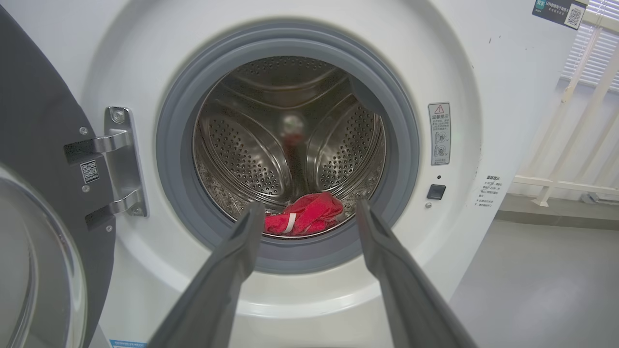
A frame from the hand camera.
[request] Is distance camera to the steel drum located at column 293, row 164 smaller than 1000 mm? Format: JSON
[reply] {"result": true}
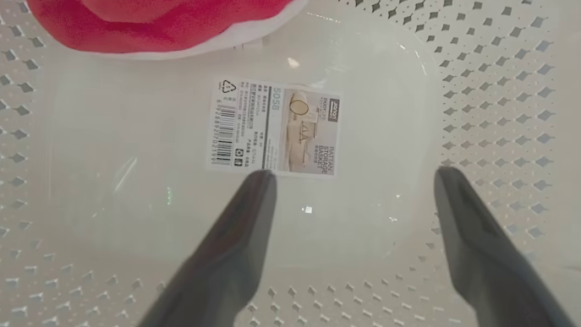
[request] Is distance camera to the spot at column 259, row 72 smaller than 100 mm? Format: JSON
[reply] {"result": false}
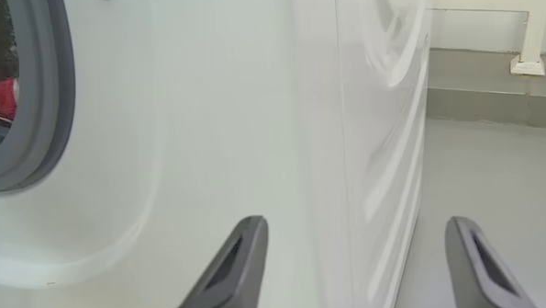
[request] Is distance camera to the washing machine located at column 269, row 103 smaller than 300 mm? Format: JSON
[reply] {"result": true}
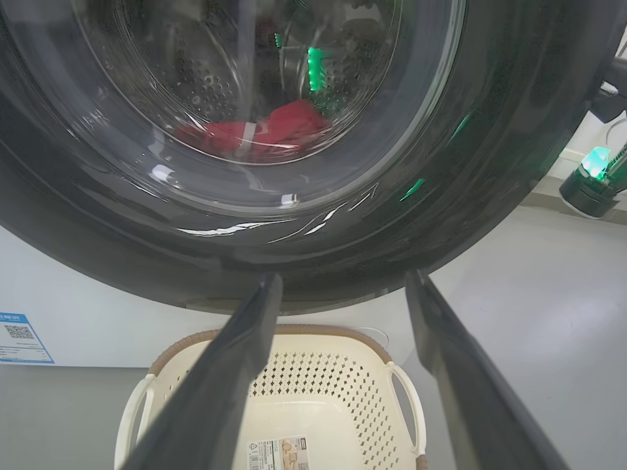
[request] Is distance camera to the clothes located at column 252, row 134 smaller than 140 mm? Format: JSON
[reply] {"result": false}
